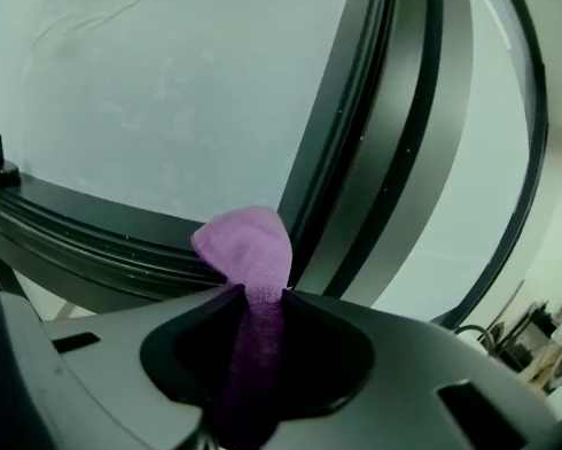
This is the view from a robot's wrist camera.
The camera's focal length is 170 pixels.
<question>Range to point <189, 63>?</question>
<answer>Its depth is about 102 mm.</answer>
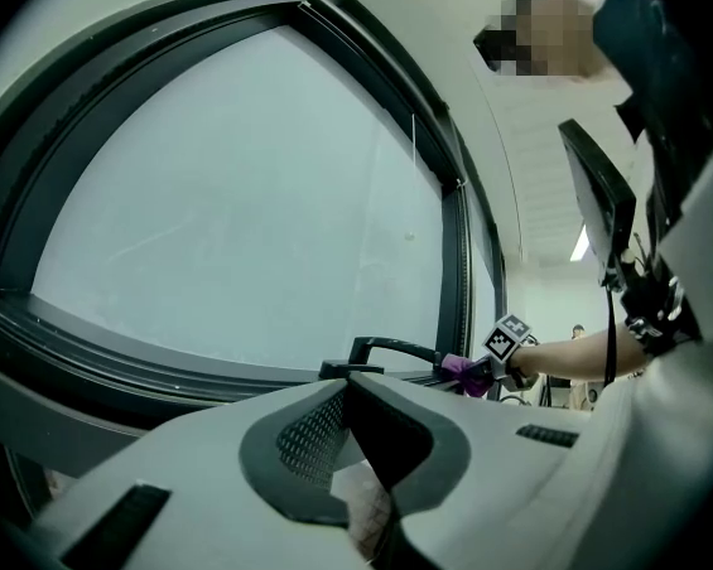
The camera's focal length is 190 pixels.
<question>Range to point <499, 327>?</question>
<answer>Its depth is about 346 mm.</answer>
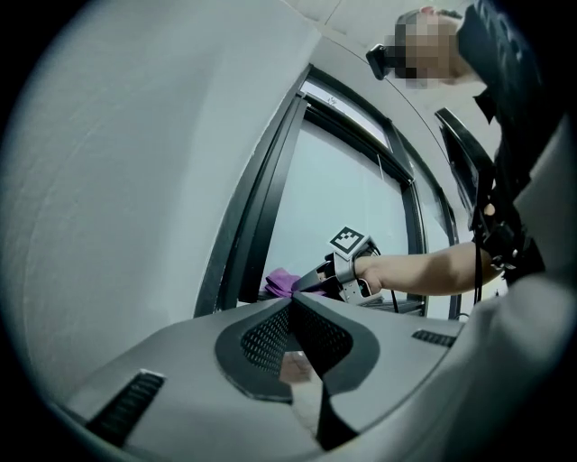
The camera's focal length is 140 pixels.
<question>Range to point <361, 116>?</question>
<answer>Its depth is about 989 mm.</answer>
